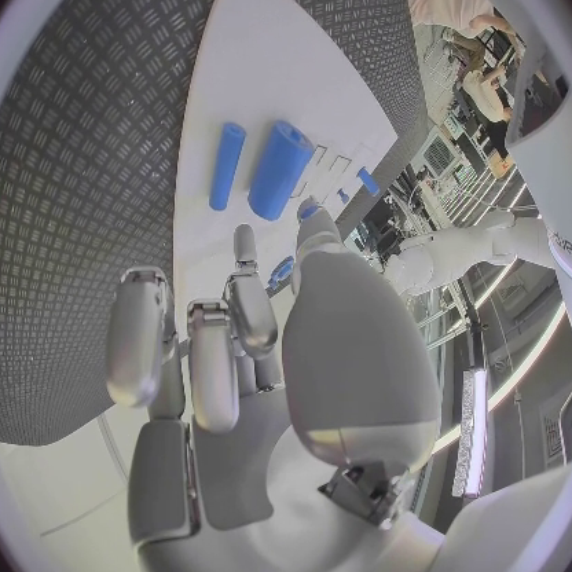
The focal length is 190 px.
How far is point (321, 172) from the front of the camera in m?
0.182

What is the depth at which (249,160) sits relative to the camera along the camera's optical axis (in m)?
0.129

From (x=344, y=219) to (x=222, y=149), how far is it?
1.450 feet

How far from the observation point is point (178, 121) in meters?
0.075

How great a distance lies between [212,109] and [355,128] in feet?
0.574

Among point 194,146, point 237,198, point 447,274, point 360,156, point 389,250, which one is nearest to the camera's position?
point 194,146

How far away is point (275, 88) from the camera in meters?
0.093

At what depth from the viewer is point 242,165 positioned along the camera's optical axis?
0.423 feet

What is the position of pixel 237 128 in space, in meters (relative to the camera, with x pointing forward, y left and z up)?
(0.095, 0.030, 0.077)

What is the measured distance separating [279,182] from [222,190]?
4.3 cm

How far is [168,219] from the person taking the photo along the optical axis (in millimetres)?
119

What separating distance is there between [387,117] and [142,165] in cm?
29.9

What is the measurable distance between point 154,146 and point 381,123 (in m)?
0.280

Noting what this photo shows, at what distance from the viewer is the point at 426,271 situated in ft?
1.119

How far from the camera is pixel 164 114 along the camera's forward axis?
6.7 cm

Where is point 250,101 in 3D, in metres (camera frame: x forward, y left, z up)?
(0.091, 0.022, 0.092)

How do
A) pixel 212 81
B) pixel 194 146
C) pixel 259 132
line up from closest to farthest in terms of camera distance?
pixel 212 81, pixel 194 146, pixel 259 132

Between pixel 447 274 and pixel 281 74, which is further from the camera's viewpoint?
pixel 447 274

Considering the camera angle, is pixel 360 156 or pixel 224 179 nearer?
pixel 224 179

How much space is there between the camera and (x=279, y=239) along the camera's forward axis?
286mm

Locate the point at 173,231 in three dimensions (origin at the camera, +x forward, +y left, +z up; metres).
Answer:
(0.131, 0.091, 0.035)

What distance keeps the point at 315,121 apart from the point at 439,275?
1.308 feet

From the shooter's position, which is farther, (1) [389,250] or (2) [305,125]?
(1) [389,250]
